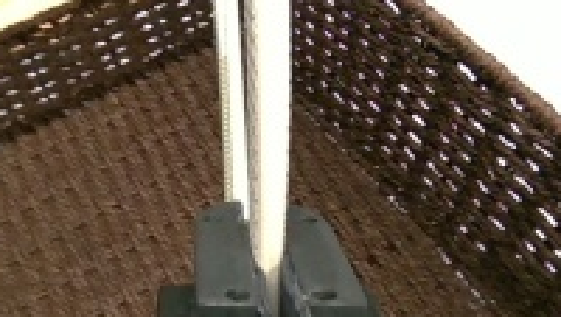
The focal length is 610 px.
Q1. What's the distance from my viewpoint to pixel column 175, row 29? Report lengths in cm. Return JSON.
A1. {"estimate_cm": 37.9}

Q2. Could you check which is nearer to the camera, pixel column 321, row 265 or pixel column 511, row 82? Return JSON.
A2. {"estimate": "pixel column 321, row 265"}

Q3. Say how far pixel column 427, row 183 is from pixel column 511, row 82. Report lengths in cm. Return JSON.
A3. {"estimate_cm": 8.2}

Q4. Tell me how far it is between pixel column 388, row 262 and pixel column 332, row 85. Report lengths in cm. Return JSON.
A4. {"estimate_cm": 9.6}

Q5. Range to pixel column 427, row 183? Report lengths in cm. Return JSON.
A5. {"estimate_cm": 30.0}

